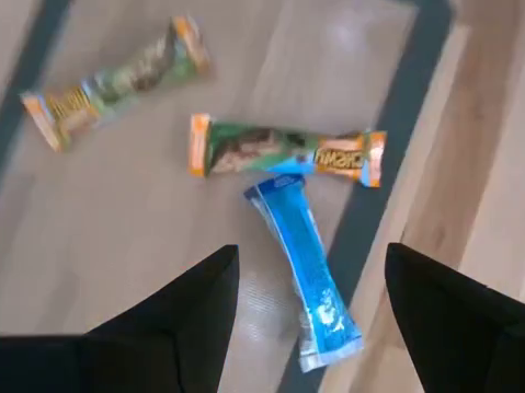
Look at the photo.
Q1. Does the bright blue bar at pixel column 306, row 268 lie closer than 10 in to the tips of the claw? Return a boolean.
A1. true

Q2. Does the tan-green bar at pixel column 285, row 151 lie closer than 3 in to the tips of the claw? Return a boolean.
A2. false

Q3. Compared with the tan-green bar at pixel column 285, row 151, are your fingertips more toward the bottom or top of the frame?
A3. bottom

